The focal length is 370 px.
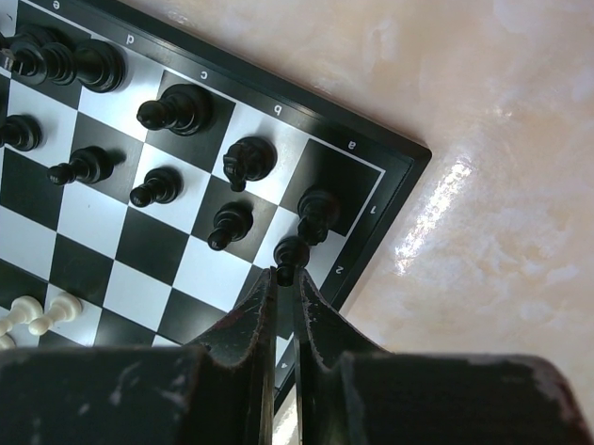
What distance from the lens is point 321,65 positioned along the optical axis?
15.1 cm

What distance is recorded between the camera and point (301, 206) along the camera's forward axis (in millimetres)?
151

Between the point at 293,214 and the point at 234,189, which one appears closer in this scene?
the point at 234,189

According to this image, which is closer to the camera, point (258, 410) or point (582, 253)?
point (258, 410)

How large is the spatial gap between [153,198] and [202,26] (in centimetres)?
7.4

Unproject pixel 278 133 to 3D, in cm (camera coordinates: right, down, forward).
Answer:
(-0.7, -3.6, 14.7)

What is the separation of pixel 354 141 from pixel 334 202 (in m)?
0.03

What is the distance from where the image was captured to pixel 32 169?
0.17 m

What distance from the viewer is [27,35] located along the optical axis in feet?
0.46

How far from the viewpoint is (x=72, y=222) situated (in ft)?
0.58

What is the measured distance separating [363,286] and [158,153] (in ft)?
0.37

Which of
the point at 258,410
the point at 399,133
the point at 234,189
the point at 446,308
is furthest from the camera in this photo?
the point at 446,308

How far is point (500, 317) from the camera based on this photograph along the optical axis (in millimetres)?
178

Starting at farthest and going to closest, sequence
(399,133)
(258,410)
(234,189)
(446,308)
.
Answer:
(446,308), (399,133), (234,189), (258,410)

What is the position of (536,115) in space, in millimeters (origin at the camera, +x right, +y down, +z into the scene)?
(95, -42, 145)

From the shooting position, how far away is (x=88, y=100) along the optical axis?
0.15m

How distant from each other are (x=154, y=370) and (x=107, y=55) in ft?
0.48

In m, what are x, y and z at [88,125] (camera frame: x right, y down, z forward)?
(-0.090, -0.042, 0.158)

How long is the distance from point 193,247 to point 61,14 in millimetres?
107

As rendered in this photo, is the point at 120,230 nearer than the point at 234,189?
No

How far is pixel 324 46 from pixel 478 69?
61 mm

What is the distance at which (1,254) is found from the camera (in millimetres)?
192

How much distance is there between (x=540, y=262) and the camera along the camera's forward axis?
0.542ft
